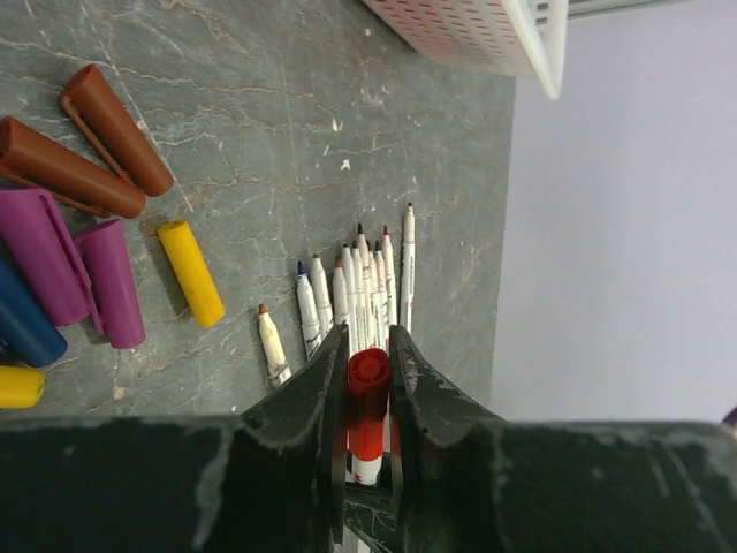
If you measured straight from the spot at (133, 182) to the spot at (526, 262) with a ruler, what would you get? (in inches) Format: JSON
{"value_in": 26.6}
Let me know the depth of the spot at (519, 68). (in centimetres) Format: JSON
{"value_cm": 30.8}
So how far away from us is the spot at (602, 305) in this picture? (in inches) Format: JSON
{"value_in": 27.2}
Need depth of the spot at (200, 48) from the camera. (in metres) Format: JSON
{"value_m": 0.173}
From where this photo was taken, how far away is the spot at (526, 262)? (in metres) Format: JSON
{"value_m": 0.738}
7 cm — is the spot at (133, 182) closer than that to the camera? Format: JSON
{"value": false}
